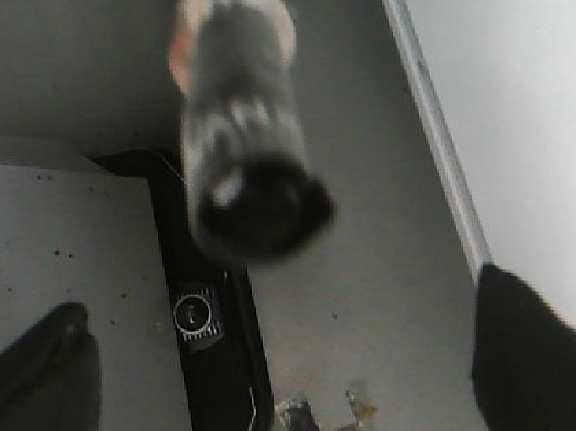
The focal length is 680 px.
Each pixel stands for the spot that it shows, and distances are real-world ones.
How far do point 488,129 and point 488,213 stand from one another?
0.156 feet

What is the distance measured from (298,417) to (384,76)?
0.55 metres

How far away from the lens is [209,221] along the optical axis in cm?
10.1

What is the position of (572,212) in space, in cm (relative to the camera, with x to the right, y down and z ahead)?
(14.0, -0.2, 33.9)

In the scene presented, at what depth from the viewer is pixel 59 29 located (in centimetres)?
116.6

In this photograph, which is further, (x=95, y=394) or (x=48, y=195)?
(x=48, y=195)

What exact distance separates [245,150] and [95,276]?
65.6cm

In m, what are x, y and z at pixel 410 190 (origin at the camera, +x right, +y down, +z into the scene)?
(0.194, -0.041, 1.075)

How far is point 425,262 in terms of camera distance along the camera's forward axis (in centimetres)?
105.4

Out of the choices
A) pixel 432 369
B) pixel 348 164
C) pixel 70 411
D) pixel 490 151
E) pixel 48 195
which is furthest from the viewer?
pixel 348 164

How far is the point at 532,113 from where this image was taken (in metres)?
0.35

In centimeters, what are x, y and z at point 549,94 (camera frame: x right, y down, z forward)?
(13.1, -6.1, 34.1)

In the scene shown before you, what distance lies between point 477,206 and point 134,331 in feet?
1.59

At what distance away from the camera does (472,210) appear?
39.5 centimetres

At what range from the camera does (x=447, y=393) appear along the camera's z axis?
1.02 meters

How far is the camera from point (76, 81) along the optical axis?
1147 mm

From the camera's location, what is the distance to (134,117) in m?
1.13

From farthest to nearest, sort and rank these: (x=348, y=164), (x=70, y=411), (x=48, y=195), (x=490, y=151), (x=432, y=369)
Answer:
(x=348, y=164) → (x=432, y=369) → (x=48, y=195) → (x=490, y=151) → (x=70, y=411)

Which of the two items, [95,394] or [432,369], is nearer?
[95,394]

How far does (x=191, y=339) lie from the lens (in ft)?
2.90

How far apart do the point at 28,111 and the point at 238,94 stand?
44.36 inches

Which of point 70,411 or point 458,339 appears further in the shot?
point 458,339
